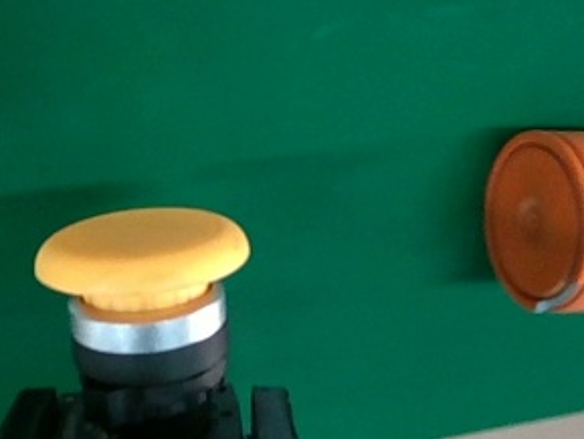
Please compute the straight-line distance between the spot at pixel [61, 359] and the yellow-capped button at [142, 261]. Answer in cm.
8.3 centimeters
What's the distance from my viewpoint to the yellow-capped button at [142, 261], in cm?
13.6 centimeters
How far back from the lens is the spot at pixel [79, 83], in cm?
17.7 centimeters
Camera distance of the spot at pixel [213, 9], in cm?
17.8 centimeters
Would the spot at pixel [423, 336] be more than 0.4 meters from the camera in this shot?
No
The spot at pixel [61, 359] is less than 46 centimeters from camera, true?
Yes
